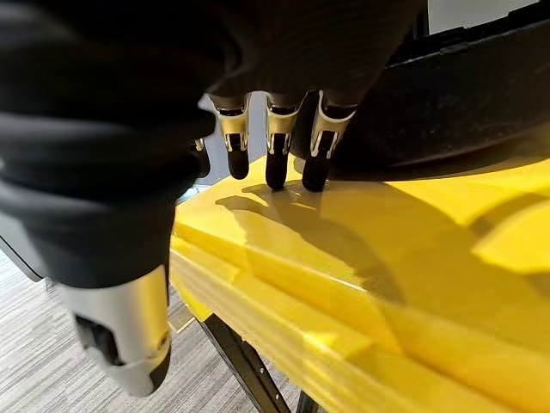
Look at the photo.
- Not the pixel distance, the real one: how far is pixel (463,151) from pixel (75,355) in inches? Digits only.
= 48.3
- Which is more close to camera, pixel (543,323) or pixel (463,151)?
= pixel (543,323)
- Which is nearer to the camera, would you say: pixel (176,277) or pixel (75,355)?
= pixel (176,277)
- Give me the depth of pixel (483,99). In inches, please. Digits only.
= 4.4
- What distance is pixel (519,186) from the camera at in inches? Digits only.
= 4.4
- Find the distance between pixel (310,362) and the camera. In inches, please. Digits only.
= 3.8
